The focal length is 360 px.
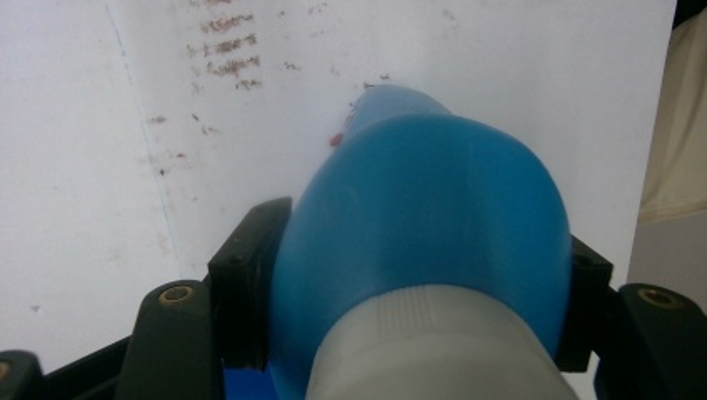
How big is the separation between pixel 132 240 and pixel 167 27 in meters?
0.136

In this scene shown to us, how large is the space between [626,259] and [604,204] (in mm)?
45

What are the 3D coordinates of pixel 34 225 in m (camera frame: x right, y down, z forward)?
(-0.208, 0.016, 0.234)

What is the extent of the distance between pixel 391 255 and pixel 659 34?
0.826 ft

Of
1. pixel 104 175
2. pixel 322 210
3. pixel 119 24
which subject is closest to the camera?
pixel 322 210

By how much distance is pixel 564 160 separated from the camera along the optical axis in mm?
230

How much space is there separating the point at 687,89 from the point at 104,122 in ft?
1.454

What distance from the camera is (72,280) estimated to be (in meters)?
0.245

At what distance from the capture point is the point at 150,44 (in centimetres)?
20.6

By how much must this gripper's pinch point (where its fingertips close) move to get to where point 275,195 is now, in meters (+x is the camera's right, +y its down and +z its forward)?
(-0.059, -0.011, 0.117)

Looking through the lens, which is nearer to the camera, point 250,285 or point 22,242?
point 250,285

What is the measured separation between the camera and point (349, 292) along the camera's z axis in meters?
0.067

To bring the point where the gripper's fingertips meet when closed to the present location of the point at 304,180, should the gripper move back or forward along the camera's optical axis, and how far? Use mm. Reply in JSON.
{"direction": "forward", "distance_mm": 115}

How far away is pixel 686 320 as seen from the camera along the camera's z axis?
6.2 centimetres

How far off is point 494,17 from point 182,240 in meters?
0.237

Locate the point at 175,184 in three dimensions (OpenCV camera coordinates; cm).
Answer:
(-11.2, -1.1, 22.7)

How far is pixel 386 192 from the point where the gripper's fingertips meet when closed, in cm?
4.6

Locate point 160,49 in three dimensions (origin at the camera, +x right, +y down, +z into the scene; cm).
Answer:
(-11.1, -8.7, 20.6)

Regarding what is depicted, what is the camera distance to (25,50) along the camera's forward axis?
0.674 feet

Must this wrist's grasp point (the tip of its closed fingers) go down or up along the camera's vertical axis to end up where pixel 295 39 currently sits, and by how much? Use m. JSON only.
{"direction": "up", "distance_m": 0.101}

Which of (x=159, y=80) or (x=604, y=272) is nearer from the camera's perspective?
(x=604, y=272)

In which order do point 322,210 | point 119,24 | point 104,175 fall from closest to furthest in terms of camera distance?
point 322,210 < point 119,24 < point 104,175

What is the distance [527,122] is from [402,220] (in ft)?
0.632

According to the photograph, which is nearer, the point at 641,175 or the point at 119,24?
the point at 119,24

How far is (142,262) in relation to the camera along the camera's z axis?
242mm

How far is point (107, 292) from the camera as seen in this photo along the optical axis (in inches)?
9.76

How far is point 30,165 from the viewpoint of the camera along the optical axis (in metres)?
0.224
